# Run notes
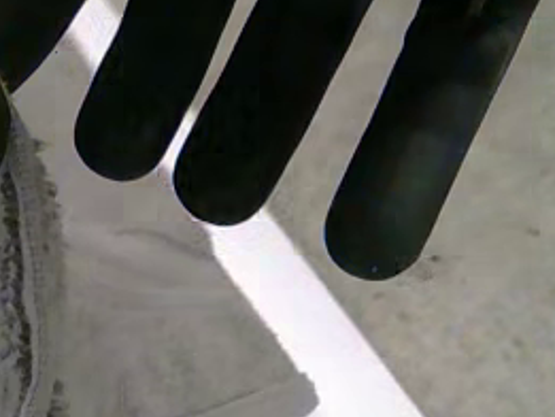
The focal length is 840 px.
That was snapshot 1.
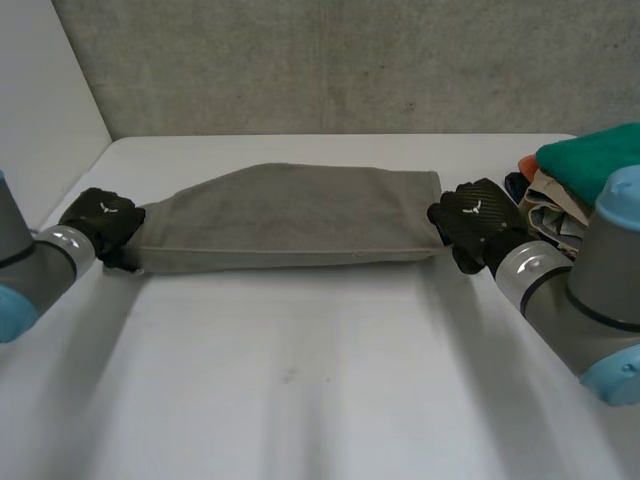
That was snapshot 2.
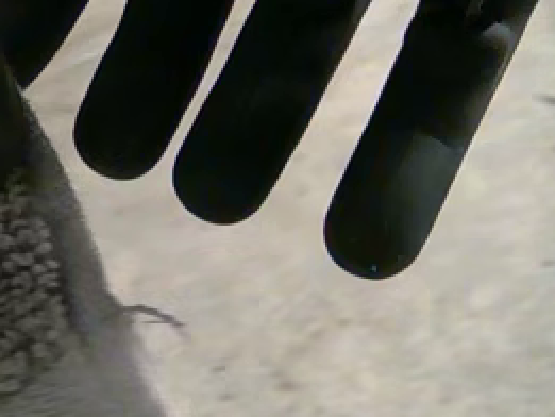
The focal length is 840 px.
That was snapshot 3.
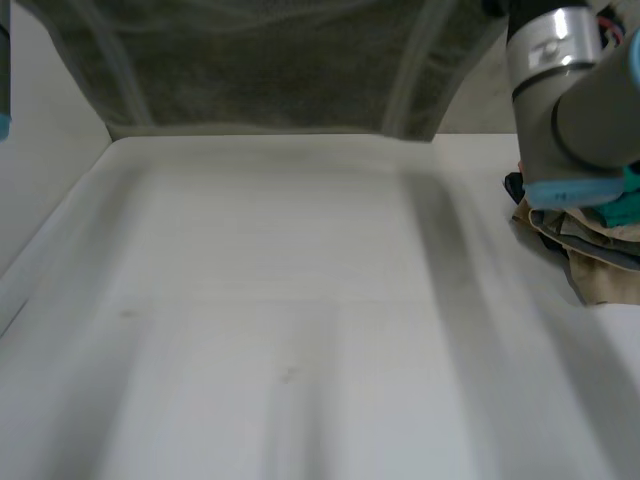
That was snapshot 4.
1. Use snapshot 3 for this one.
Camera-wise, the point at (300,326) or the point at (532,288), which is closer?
point at (300,326)
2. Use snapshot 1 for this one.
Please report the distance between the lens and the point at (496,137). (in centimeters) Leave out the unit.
62.4
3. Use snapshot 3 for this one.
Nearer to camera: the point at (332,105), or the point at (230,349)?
point at (230,349)
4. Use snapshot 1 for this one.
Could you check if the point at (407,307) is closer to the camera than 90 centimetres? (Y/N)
Y
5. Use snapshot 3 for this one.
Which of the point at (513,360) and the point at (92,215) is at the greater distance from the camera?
point at (513,360)
